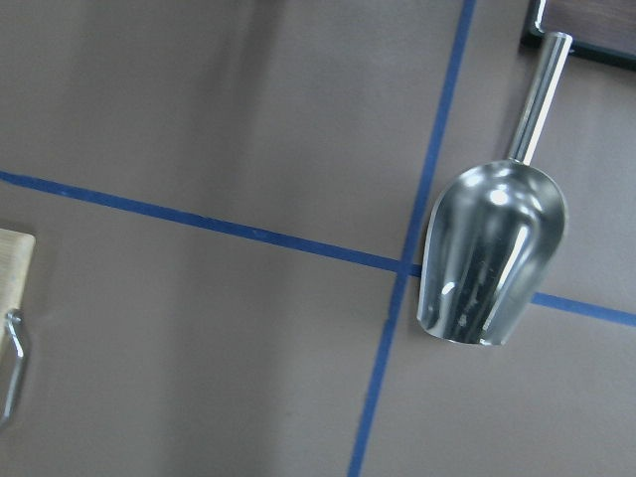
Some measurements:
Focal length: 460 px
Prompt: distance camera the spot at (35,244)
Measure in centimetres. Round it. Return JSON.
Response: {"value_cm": 38}

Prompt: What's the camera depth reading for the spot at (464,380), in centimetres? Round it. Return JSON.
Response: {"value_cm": 38}

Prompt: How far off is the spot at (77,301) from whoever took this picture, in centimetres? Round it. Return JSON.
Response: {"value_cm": 38}

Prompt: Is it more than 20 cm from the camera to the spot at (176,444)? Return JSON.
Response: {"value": true}

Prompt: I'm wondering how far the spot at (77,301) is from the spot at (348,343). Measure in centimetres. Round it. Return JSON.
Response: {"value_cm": 23}

